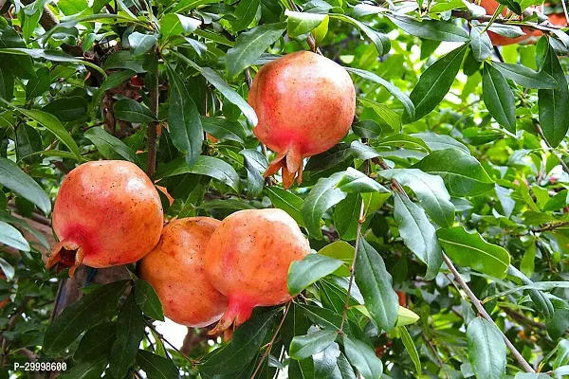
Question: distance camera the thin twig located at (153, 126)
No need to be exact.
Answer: Approx. 798 mm

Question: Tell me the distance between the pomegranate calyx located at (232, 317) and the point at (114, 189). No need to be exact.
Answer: Approx. 121 mm

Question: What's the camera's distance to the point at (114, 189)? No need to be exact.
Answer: Approx. 686 mm

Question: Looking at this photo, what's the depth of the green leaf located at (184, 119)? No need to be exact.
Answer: Approx. 719 mm

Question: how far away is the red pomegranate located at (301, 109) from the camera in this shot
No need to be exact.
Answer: Approx. 683 mm

